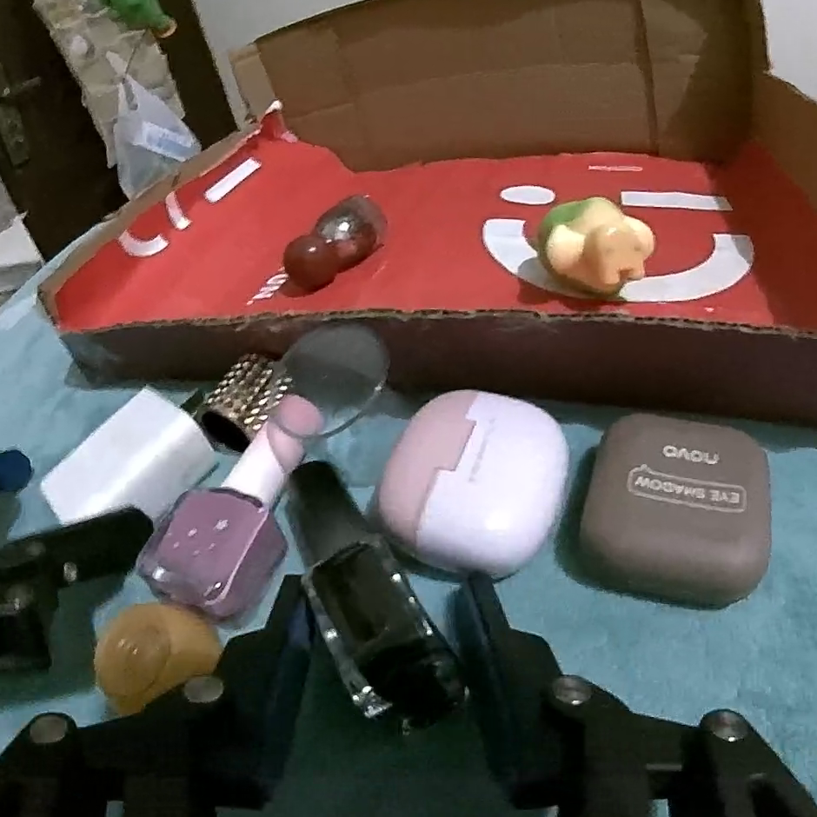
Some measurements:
<question>Does the dark nail polish bottle at x=394, y=658 measure wider than 1 cm across?</question>
<answer>yes</answer>
<question>Please tell me the depth of the purple bottle at x=215, y=552 as seen from the camera.</question>
<answer>13.5 cm</answer>
<question>What's the distance from my viewpoint to the brown eye shadow case at x=674, y=521?</question>
<answer>10.8 cm</answer>
